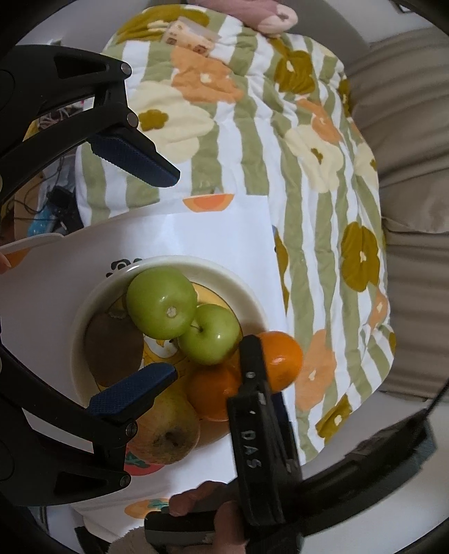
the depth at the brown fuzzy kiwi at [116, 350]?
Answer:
approx. 12.8 cm
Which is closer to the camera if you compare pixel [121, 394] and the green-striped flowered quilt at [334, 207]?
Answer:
pixel [121, 394]
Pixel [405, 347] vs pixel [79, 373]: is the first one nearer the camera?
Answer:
nope
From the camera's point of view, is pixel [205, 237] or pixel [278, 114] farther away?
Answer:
pixel [278, 114]
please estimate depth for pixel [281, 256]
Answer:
approx. 53.4 cm
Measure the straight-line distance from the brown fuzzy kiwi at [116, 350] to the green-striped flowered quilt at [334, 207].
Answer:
approx. 69.6 cm
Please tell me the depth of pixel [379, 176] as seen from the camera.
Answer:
approx. 84.2 cm
